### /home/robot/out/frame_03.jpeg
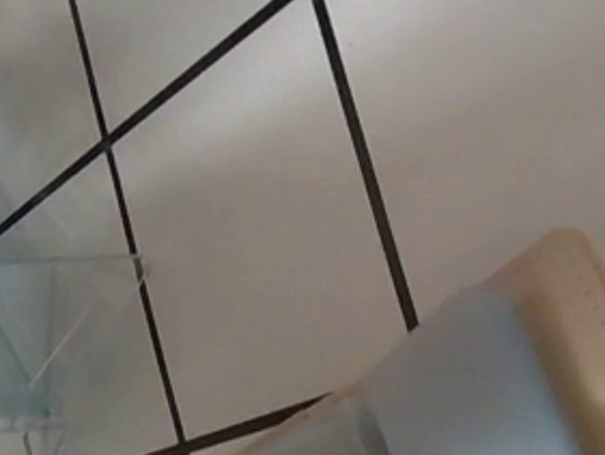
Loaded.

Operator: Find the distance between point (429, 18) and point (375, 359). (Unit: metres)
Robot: ~0.079 meters.
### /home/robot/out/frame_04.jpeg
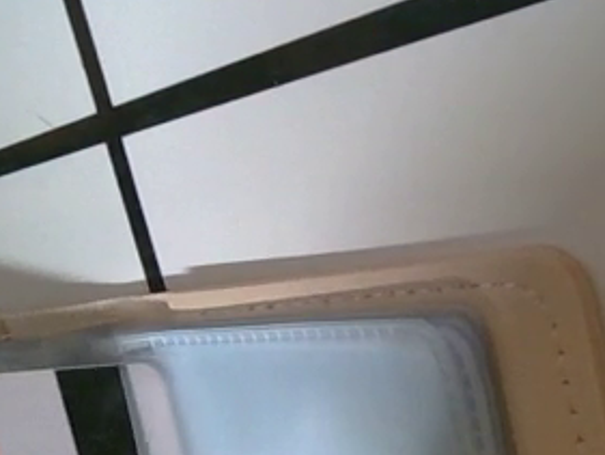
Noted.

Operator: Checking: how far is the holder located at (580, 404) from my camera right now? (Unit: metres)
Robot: ~0.076 meters.
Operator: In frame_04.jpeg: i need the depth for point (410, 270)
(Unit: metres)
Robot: ~0.088 meters.
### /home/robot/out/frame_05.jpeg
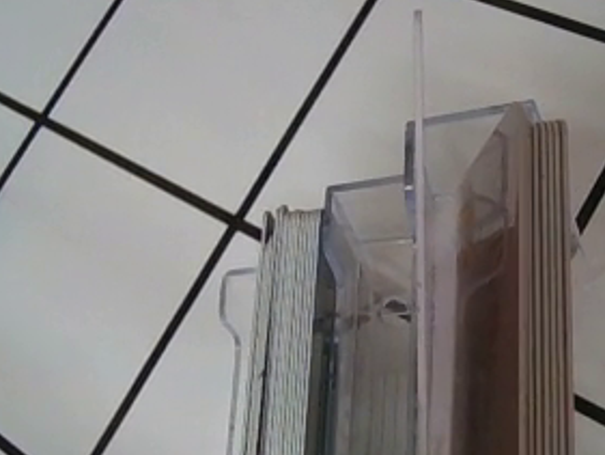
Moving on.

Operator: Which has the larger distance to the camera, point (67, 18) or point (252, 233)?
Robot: Point (67, 18).
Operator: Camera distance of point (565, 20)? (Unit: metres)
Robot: ~0.255 meters.
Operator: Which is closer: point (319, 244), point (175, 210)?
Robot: Point (319, 244).
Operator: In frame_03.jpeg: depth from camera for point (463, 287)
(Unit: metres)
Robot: ~0.183 meters.
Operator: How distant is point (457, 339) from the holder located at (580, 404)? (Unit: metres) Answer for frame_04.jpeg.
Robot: ~0.013 meters.
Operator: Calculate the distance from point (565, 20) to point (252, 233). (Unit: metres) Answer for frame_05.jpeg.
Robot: ~0.116 meters.
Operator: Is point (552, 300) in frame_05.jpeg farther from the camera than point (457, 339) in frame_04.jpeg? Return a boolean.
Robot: True
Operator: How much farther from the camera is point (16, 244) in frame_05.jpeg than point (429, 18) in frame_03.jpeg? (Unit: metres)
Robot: 0.125 meters.
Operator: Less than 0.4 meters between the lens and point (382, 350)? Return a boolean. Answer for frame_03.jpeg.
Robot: True
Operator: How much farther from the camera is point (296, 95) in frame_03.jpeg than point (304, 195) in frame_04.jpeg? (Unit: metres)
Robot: 0.124 meters.
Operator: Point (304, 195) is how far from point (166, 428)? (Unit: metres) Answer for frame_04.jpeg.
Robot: ~0.040 meters.
